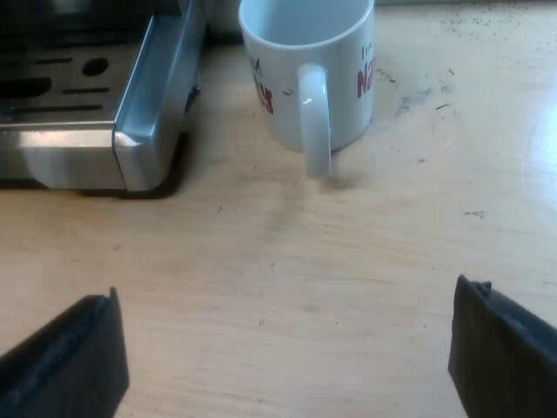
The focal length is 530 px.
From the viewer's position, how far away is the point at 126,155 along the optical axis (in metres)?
0.34

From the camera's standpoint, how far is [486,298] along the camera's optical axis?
9.5 centimetres

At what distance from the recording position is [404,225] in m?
0.33

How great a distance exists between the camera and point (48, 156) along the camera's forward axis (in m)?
0.35

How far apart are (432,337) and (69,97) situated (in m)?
0.28

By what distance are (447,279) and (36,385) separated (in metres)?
0.27

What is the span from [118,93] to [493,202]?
25.1 cm

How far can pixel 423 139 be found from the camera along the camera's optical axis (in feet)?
1.21

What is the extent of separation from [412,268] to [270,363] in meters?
0.10

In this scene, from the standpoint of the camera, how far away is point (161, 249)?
0.35 metres

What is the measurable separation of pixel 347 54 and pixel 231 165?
117 mm

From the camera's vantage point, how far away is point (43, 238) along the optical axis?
1.211 ft

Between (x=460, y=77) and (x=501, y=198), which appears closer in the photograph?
(x=501, y=198)

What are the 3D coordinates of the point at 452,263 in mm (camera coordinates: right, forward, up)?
(98, 315, -27)

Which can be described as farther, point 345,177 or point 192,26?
point 192,26

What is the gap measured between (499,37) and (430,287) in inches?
8.77

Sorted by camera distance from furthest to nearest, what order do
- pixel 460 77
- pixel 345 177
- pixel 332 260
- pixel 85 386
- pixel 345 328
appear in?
pixel 460 77 → pixel 345 177 → pixel 332 260 → pixel 345 328 → pixel 85 386

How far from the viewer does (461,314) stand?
0.10 metres

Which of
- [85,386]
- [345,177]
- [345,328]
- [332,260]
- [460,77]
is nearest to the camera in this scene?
[85,386]

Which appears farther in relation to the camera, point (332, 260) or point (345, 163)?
point (345, 163)

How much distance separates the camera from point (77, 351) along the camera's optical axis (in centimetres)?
8.2

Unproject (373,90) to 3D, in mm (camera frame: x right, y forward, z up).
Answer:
(66, 401, 97)

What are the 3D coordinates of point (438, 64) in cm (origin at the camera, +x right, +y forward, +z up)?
(11.5, 40.6, 11.7)
